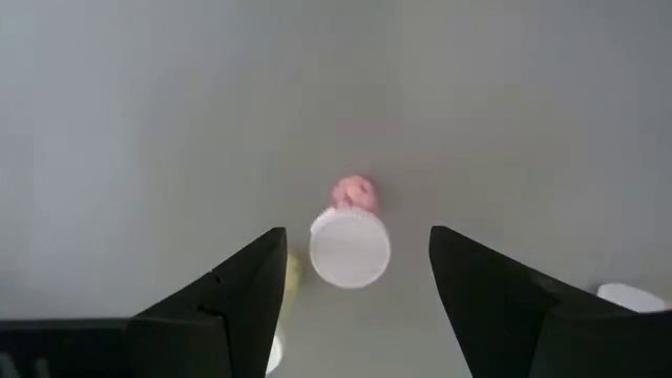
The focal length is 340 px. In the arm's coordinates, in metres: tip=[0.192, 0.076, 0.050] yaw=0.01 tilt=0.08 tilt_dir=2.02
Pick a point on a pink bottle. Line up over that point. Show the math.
Pink bottle: pixel (350, 244)
Where the gripper would land: (367, 245)
Gap right in the picture ≈ -0.006 m
Gap up in the picture ≈ 0.000 m
Picture right, in the arm's axes = (cos(yaw), sin(yaw)) = (cos(0.01), sin(0.01)) = (1.000, 0.010)
Picture up, in the arm's axes = (-sin(yaw), cos(yaw)) = (-0.010, 1.000)
Move = gap right * picture right + gap up * picture up = -0.006 * (1.000, 0.010) + 0.000 * (-0.010, 1.000) = (-0.006, 0.000) m
Target = tip + move = (0.192, 0.076) + (-0.006, 0.000) = (0.186, 0.076) m
Distance to move = sqrt((-0.006)^2 + 0.000^2) = 0.006 m
Already lined up (within 0.02 m)? 0.006 < 0.02, so yes
